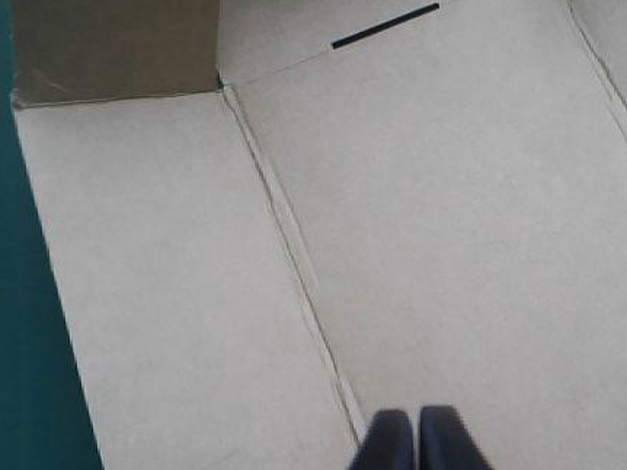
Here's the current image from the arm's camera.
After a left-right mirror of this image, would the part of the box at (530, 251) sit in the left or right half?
left

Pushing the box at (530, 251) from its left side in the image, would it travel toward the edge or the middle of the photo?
the edge

